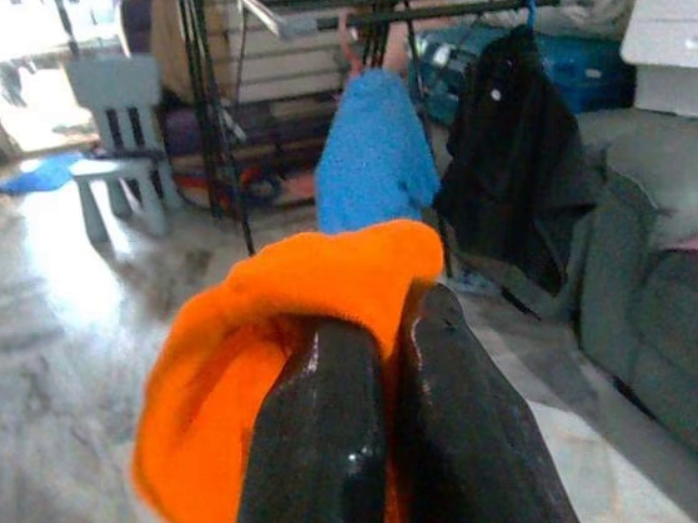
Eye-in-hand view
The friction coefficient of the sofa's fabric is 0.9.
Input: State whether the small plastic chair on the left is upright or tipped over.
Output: Upright
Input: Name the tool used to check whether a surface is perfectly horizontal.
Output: A spirit level
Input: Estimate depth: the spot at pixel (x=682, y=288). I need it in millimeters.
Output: 889
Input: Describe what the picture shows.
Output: A dark gripper holds an orange cloth in a cluttered room with a drying rack, hanging fabrics, a small chair and a grey sofa.
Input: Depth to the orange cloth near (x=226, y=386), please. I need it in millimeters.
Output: 90
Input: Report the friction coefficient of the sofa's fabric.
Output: The friction coefficient of the sofa's fabric is 0.9.
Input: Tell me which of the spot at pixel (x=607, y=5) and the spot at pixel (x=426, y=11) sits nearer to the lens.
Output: spot at pixel (x=426, y=11)
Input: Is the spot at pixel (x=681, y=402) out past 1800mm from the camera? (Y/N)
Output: N
